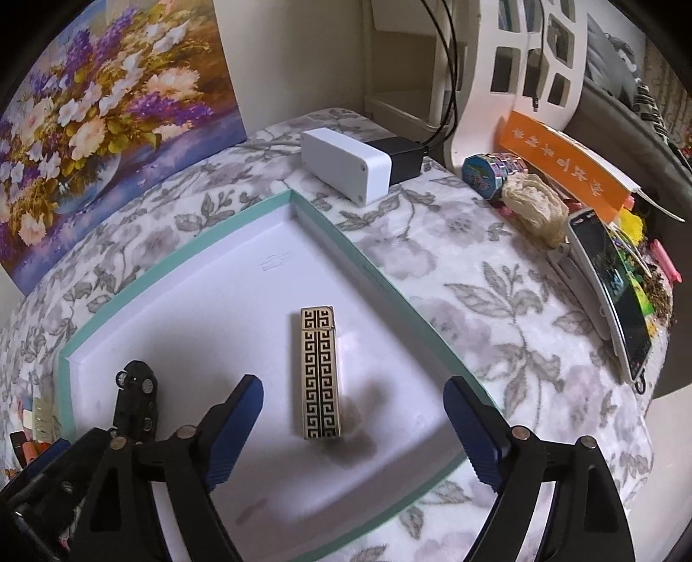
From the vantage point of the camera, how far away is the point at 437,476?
0.113 m

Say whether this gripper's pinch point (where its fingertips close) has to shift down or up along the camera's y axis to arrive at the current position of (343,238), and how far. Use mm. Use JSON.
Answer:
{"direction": "up", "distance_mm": 83}

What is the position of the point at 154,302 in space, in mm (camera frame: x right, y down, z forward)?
(-175, -2, 191)

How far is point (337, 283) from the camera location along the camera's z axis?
19.4 centimetres

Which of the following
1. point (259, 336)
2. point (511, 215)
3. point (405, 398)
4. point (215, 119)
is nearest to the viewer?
point (405, 398)

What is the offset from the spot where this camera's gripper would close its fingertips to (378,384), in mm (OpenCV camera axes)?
(16, 12, 27)

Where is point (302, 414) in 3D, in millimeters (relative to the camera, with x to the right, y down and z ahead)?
(-26, 59, 134)

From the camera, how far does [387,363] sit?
16.3cm

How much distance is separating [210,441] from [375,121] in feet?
1.820

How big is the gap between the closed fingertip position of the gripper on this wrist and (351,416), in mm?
34

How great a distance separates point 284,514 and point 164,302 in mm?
190

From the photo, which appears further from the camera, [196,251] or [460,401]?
[196,251]

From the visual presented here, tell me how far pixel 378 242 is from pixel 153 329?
8.09 inches

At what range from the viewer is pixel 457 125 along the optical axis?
23.3cm

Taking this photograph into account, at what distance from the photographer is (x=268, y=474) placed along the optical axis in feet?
0.423

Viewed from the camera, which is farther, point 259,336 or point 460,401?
point 259,336

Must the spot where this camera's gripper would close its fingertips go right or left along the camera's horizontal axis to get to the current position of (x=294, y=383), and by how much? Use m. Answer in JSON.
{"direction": "left", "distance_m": 0.036}

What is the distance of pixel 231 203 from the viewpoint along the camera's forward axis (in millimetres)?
253

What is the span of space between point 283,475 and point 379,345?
101 mm

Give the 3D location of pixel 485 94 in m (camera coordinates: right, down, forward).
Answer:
(0.153, -0.239, 0.202)

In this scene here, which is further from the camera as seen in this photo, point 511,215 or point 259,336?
point 511,215

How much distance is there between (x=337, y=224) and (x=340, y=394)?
0.146 metres

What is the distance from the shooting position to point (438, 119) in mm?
312

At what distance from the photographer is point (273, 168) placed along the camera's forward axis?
0.924ft

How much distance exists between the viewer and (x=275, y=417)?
0.147m

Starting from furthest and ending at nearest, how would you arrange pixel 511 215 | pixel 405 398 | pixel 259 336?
1. pixel 511 215
2. pixel 259 336
3. pixel 405 398

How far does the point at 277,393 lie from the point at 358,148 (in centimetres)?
21.2
